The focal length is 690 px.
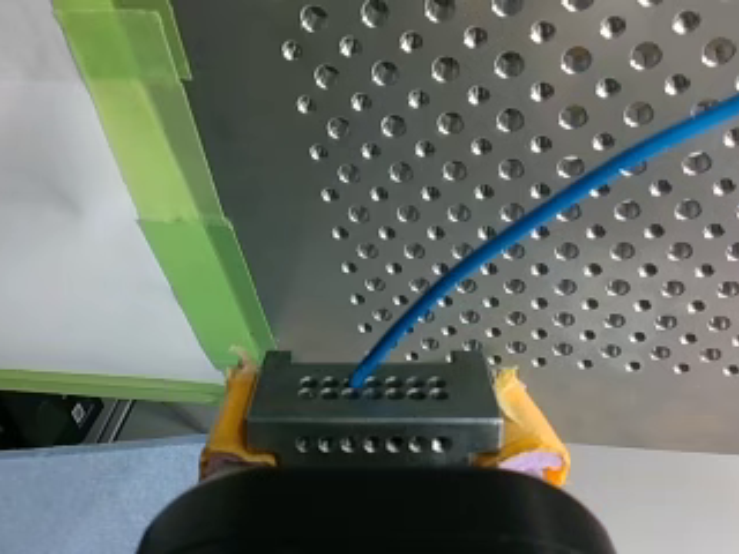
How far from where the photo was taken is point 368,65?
0.233 m

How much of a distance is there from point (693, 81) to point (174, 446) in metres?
0.324

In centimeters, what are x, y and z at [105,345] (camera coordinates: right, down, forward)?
(-14.9, 3.8, 39.0)

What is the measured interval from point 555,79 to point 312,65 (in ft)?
0.262

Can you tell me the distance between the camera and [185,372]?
0.396 meters

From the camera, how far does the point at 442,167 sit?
25.7cm

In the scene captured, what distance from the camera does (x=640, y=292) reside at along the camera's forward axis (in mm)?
283

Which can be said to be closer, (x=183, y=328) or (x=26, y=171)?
(x=26, y=171)

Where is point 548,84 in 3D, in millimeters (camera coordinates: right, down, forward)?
(58, -63, 229)

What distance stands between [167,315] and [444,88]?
196mm

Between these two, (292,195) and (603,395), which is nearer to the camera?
(292,195)

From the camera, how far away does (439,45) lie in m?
0.224

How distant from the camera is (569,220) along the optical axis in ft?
0.864

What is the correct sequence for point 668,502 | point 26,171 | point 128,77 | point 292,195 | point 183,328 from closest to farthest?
1. point 128,77
2. point 292,195
3. point 26,171
4. point 183,328
5. point 668,502

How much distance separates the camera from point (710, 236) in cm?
25.8

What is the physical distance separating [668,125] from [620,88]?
2.2cm

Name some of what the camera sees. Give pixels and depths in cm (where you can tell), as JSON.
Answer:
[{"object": "perforated table", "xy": [680, 105], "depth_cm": 22.4}, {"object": "blue cable", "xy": [564, 206]}]

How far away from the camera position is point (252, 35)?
234 mm
